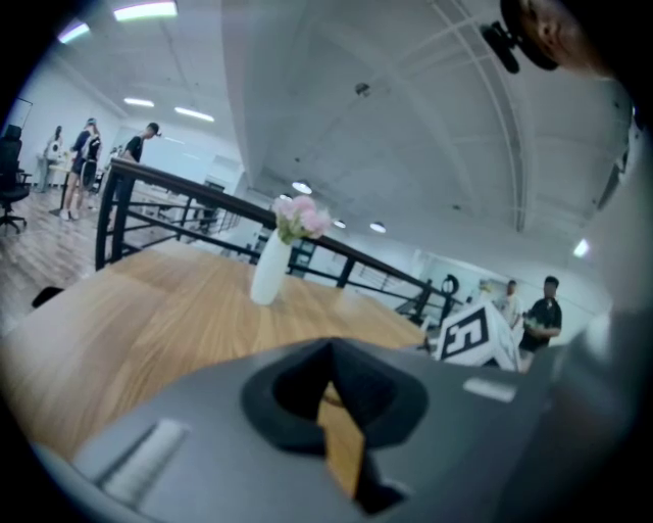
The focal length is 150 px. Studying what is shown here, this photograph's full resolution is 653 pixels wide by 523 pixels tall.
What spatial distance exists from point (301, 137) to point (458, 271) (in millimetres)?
6304

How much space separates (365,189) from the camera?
448.7 centimetres

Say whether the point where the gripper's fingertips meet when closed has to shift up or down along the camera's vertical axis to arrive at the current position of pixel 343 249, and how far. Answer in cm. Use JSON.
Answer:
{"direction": "up", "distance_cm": 12.7}

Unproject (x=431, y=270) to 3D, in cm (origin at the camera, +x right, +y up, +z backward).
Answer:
(382.1, -32.3, -509.9)

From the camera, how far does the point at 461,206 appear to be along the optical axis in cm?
328.5

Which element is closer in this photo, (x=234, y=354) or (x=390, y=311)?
(x=234, y=354)

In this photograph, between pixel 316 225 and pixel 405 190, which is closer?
pixel 316 225

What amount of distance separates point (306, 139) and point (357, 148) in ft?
3.969

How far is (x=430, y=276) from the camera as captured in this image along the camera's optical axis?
5068 mm

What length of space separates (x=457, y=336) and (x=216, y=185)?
518.6 centimetres

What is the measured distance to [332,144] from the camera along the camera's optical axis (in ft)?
10.000

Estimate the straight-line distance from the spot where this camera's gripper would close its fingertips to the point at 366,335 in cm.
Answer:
39.6

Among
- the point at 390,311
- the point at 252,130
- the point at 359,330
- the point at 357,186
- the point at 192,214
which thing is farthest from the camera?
the point at 357,186

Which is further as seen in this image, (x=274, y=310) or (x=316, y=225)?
(x=274, y=310)

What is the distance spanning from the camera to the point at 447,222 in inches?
155.59

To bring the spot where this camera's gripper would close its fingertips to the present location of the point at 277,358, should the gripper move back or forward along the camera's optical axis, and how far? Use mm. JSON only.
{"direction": "back", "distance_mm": 42}

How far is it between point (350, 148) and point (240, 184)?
326.5 cm

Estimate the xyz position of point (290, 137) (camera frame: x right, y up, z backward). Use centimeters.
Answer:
(-90.7, 296.4, -302.3)

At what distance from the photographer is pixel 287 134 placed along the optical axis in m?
2.929

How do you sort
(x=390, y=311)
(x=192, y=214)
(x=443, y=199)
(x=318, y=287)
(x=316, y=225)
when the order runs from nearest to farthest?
1. (x=316, y=225)
2. (x=318, y=287)
3. (x=390, y=311)
4. (x=192, y=214)
5. (x=443, y=199)

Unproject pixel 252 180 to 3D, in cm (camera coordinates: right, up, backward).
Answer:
(-240.5, 258.2, -425.8)

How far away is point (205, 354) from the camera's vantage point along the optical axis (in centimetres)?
16.9

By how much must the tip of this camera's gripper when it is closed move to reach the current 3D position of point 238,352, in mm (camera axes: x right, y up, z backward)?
(-154, -95, -96)

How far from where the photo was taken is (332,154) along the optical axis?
339.4 cm

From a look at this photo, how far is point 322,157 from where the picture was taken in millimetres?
3596

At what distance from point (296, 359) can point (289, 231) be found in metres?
0.313

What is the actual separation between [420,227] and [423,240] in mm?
591
